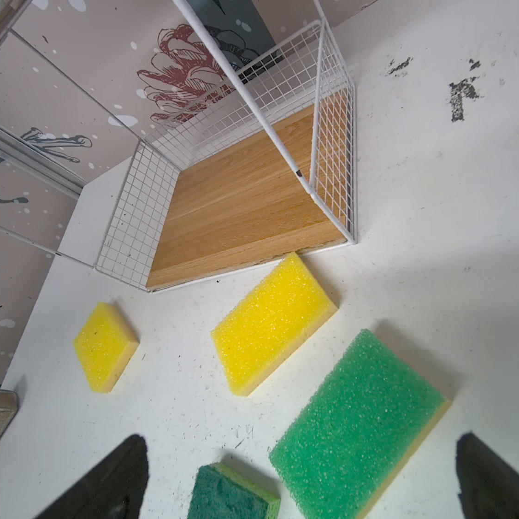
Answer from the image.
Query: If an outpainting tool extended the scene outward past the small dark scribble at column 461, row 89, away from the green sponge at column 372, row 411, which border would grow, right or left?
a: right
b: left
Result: a
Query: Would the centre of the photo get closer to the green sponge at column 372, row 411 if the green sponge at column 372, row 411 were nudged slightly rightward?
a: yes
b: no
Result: b
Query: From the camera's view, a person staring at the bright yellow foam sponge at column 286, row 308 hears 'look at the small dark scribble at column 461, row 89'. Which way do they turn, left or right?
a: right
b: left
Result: a
